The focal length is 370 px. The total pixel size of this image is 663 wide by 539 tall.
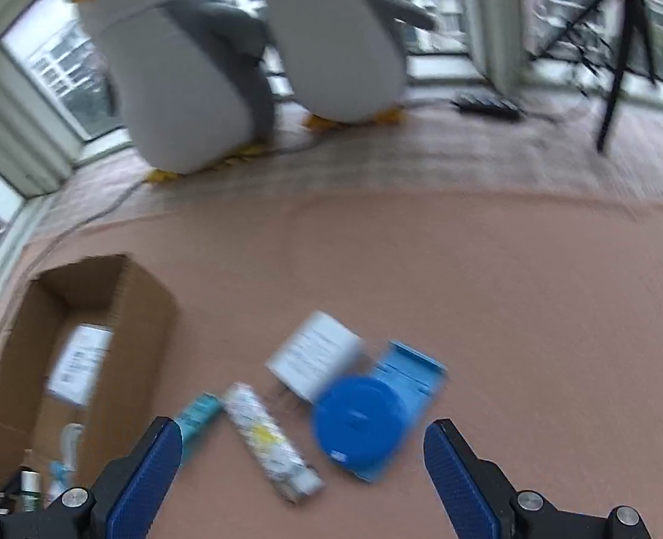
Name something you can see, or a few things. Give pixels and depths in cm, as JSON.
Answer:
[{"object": "blue disc", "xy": [357, 423], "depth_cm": 18.3}]

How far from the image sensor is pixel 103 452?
18.3 centimetres

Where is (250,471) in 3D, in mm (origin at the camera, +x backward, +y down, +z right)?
(-198, 121, -48)

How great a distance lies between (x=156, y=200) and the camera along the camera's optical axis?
0.394 metres

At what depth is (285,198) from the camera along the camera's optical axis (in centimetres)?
32.5

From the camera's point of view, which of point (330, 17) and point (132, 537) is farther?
point (330, 17)

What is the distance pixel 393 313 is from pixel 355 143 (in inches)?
7.38

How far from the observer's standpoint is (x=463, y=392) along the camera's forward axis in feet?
0.640

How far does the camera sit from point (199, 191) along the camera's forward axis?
37.6 centimetres

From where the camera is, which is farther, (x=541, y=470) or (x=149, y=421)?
(x=149, y=421)

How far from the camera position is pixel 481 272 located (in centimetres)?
23.5

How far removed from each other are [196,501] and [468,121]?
392 millimetres

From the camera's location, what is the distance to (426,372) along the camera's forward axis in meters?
0.205

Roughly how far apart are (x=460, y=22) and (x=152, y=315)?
16.68 inches

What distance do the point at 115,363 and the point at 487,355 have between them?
9.18 inches

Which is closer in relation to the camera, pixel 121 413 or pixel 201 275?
pixel 121 413

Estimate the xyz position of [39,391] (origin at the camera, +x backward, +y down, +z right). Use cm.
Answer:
(-27.2, 11.1, -29.0)

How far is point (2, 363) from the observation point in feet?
0.788
